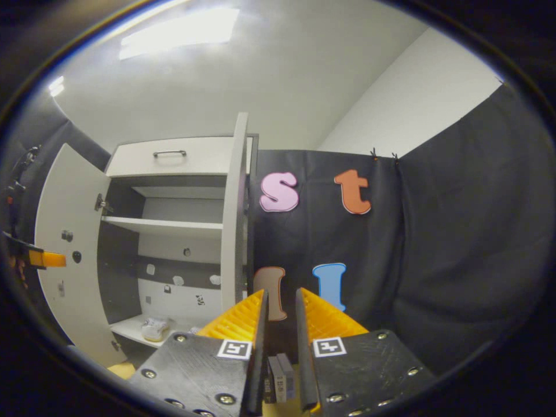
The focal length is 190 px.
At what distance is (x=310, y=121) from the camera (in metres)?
2.092

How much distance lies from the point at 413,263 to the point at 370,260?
242mm

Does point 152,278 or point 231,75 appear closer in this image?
point 152,278

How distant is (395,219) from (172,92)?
7.594 ft

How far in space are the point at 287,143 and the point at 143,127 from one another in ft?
6.770

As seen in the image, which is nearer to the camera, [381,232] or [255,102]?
[381,232]

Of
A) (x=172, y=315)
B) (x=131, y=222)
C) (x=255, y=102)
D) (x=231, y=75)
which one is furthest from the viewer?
(x=255, y=102)

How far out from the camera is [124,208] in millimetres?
551

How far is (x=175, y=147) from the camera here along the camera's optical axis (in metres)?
0.503

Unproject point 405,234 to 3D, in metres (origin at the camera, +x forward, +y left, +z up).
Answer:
(0.831, -0.682, -0.157)

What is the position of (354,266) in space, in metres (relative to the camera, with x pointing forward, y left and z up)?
(0.778, -0.352, -0.301)

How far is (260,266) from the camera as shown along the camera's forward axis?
2.586 ft

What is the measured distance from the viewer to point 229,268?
0.595 ft

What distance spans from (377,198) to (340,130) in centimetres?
155.9

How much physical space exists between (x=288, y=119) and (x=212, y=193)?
186.3 cm

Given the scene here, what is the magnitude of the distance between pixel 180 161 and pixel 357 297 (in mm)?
946

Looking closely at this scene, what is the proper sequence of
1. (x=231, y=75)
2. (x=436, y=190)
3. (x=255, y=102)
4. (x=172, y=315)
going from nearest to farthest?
(x=172, y=315), (x=436, y=190), (x=231, y=75), (x=255, y=102)

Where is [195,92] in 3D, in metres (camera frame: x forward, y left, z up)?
(1.465, 0.863, 1.380)

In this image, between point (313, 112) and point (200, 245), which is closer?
point (200, 245)

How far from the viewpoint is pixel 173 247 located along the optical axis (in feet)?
2.184

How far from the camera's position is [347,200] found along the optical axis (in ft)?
2.859

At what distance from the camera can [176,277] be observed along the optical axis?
62.6cm

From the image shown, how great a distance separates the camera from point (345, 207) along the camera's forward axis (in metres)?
0.861
